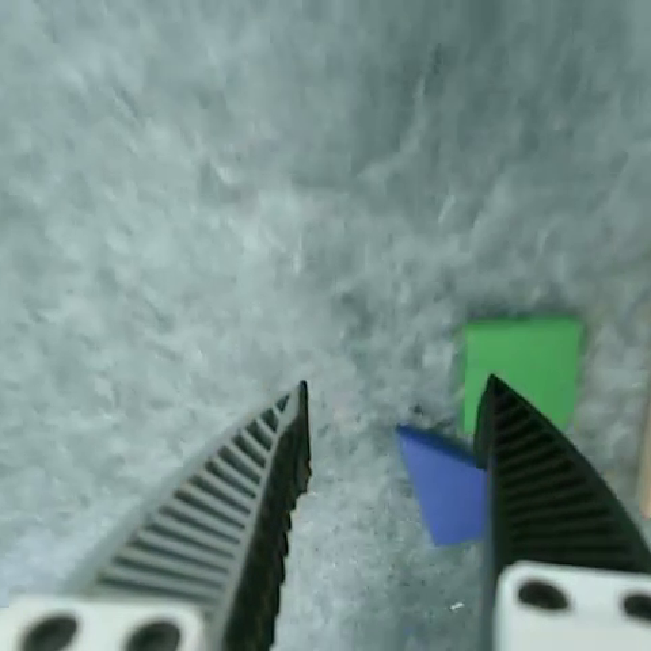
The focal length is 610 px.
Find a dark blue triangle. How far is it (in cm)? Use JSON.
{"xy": [445, 480], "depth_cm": 19.9}
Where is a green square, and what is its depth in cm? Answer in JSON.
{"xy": [521, 368], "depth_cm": 18.6}
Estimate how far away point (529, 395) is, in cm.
19.0
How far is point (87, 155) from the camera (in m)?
0.172
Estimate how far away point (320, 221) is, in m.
0.180
